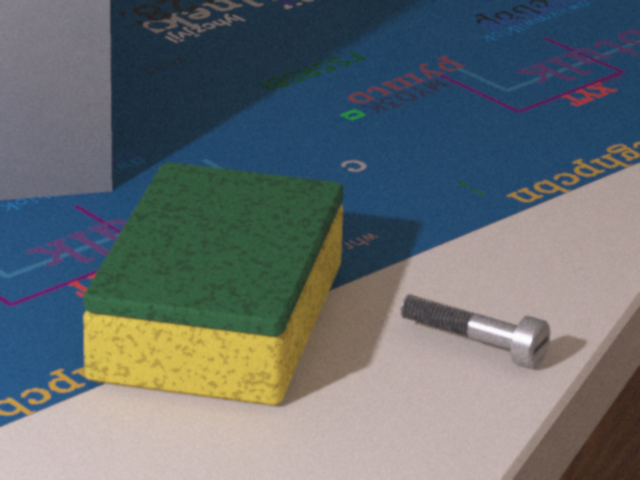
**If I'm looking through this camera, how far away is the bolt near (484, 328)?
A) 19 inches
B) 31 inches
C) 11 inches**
B)

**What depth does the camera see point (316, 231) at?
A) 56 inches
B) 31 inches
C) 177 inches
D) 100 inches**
B)

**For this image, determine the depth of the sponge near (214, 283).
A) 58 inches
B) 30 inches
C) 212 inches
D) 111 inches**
B)

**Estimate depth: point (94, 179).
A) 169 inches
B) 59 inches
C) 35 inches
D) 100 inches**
C)

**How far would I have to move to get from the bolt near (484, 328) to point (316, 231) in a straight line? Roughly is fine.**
2 inches

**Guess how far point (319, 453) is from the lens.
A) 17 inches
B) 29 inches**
B)

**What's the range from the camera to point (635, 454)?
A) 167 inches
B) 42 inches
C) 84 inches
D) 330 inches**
C)

